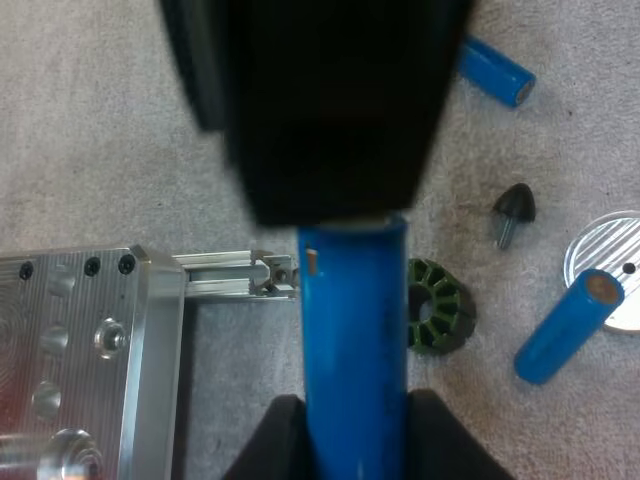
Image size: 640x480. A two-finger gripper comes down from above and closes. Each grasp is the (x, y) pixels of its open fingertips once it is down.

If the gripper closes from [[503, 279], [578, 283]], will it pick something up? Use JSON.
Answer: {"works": false, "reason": "misses"}

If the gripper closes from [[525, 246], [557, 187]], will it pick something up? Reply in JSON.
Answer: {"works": false, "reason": "slips"}

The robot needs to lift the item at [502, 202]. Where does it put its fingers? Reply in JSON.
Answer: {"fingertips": [[477, 221], [558, 191]]}

